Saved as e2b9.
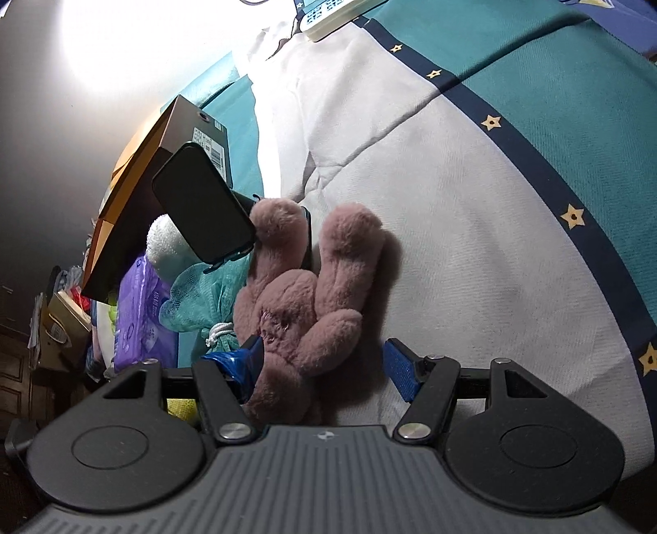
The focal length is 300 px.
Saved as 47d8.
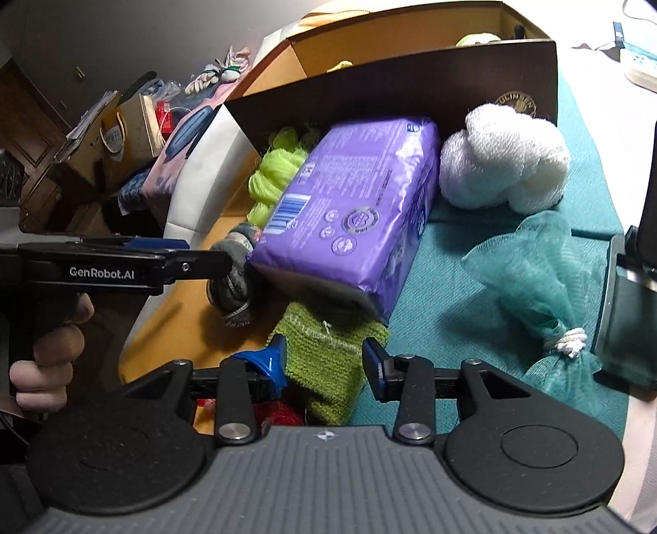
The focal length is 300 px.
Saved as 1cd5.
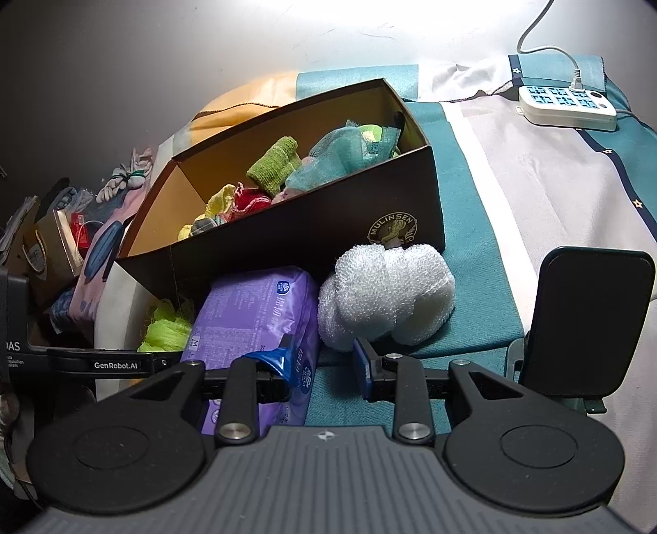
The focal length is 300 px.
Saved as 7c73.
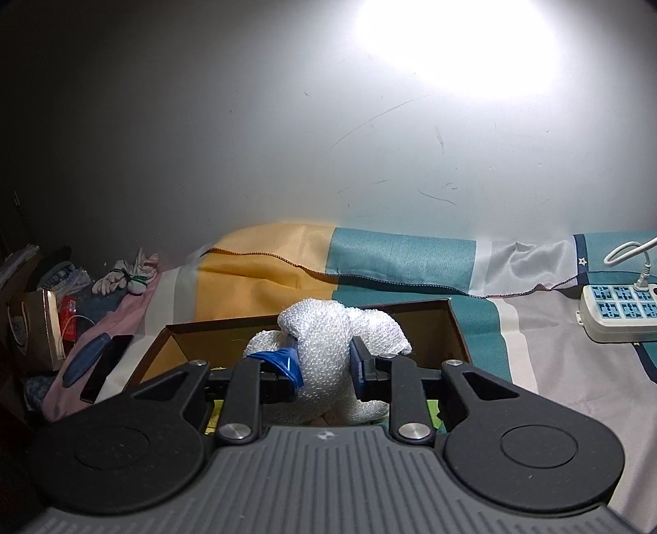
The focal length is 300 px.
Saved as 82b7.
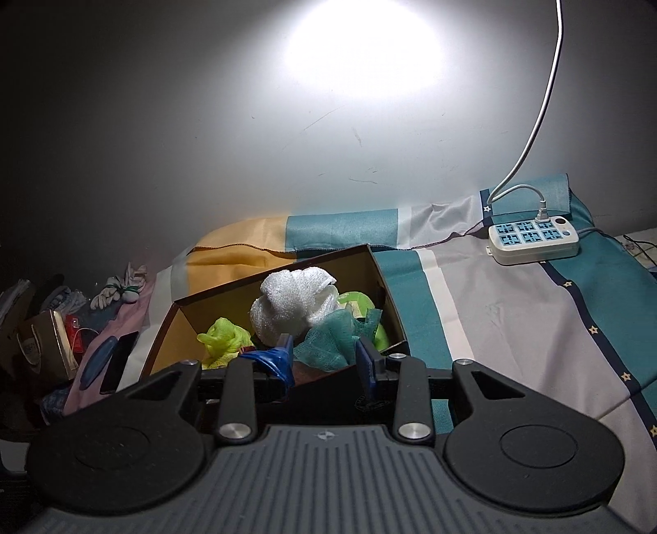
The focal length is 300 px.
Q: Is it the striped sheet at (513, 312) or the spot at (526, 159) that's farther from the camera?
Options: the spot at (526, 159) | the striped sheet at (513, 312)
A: the spot at (526, 159)
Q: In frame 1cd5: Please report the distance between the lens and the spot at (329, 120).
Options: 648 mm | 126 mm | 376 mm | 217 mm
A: 376 mm
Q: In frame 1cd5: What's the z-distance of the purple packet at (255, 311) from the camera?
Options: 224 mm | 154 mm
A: 224 mm
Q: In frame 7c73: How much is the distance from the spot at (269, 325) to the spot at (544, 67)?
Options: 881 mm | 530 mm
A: 530 mm
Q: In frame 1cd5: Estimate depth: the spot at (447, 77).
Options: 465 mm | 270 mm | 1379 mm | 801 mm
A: 465 mm
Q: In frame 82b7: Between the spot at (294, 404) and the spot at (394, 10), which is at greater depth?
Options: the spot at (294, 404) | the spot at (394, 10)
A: the spot at (394, 10)
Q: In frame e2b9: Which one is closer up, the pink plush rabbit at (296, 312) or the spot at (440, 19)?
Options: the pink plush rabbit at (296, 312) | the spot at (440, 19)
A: the pink plush rabbit at (296, 312)
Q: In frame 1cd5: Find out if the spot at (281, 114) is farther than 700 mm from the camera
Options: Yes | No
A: No
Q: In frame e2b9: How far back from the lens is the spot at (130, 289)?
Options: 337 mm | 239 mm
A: 337 mm
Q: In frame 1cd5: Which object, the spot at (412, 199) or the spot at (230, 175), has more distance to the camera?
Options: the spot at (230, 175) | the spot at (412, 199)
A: the spot at (230, 175)
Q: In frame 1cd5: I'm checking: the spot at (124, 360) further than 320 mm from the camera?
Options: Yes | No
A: No
